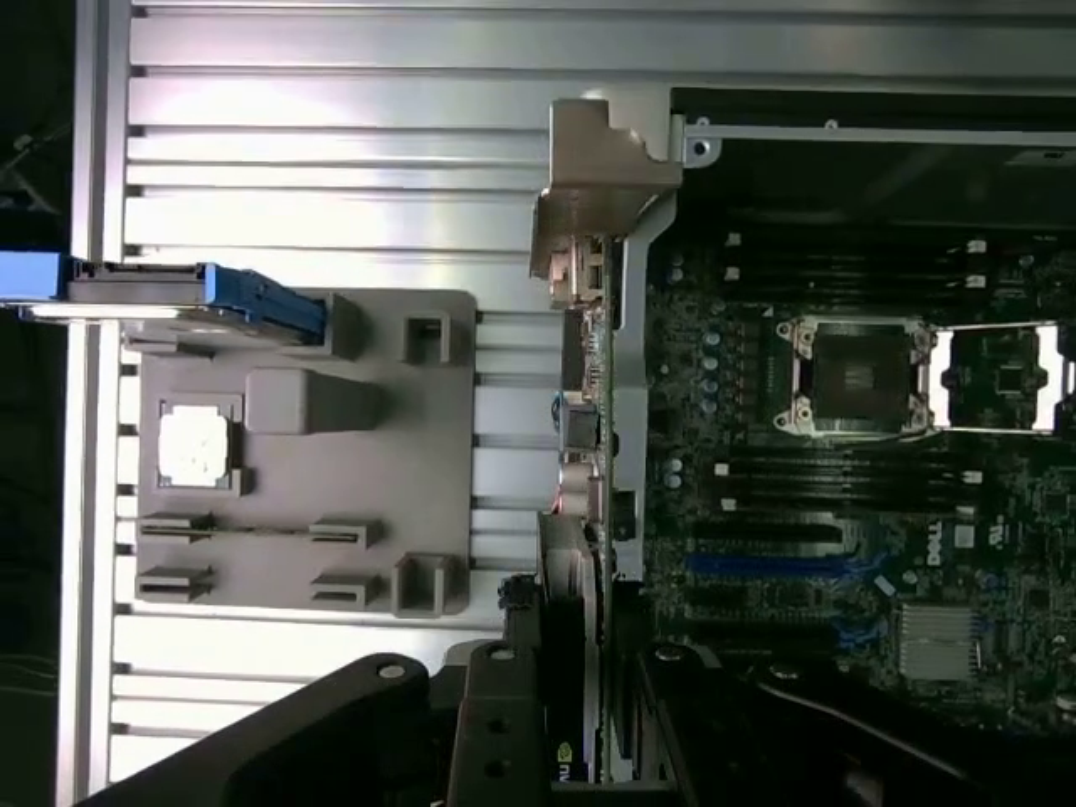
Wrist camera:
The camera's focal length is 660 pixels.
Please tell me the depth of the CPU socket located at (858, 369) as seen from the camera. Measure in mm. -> approximately 400 mm
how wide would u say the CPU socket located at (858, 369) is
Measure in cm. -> approximately 8.1 cm
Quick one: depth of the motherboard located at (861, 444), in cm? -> approximately 40.1 cm
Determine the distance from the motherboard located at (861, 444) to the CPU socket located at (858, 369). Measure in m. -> approximately 0.046 m
